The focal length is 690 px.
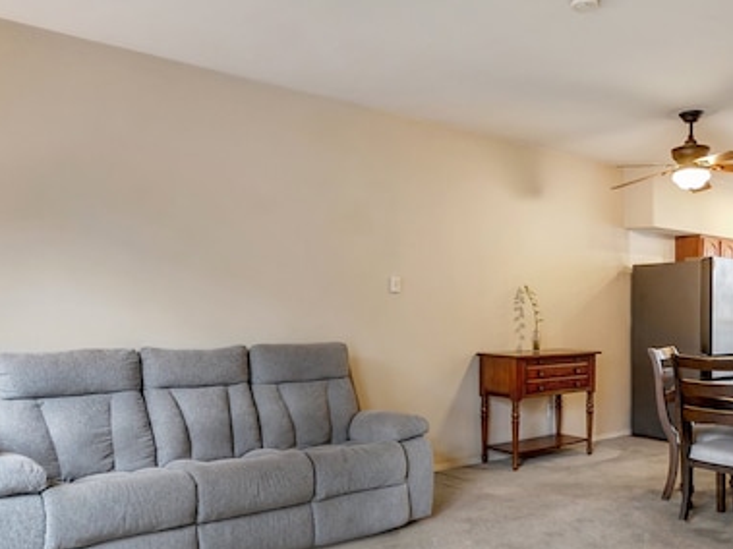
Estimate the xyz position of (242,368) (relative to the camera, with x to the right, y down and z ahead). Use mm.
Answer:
(-672, 527, 3907)

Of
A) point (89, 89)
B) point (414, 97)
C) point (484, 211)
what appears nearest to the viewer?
point (89, 89)

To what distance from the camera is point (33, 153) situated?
3.67 meters

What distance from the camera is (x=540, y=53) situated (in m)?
3.71

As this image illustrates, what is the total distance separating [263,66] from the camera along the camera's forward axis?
4.09m

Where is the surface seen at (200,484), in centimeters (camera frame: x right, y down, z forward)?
(-71, 90, 300)

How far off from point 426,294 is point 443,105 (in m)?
1.29

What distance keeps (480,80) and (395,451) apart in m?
2.20

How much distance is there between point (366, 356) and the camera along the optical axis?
4.64 m

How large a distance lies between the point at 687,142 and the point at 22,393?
427 centimetres

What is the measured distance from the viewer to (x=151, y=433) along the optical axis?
347 centimetres

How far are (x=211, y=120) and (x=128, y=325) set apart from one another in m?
1.24

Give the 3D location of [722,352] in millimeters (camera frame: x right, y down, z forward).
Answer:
(3072, 668, 5661)

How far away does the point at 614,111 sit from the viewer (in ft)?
15.1

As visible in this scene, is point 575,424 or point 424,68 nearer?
point 424,68

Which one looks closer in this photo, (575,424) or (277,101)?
(277,101)

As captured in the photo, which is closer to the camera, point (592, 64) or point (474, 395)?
point (592, 64)

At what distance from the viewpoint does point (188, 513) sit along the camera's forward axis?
294cm

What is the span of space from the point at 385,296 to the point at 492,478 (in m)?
1.45

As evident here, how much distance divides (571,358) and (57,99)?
370 centimetres

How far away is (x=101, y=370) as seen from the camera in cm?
348

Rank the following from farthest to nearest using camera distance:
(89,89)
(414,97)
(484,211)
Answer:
(484,211) → (414,97) → (89,89)

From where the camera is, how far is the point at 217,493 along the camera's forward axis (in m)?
3.02
